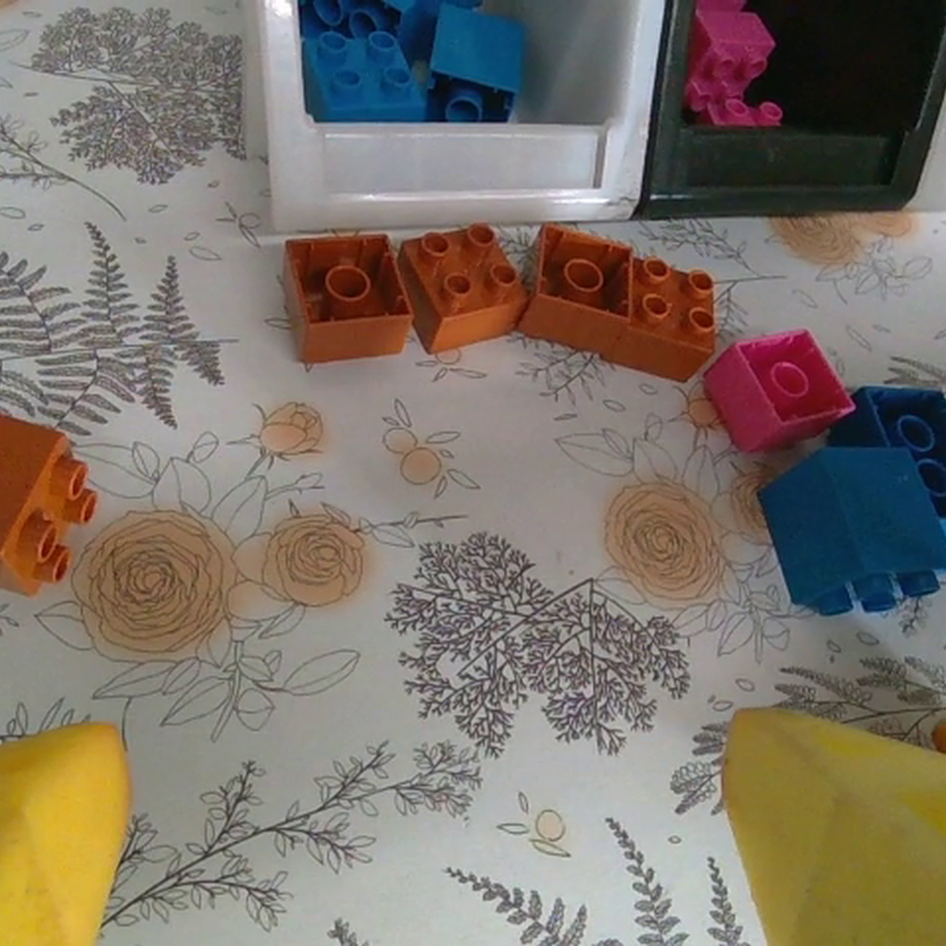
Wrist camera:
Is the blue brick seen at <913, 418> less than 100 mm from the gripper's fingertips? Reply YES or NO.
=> NO.
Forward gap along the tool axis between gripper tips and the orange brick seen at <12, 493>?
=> 7.8 cm.
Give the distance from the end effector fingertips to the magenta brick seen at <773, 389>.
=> 19.6 cm.
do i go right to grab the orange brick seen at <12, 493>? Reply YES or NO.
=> NO.
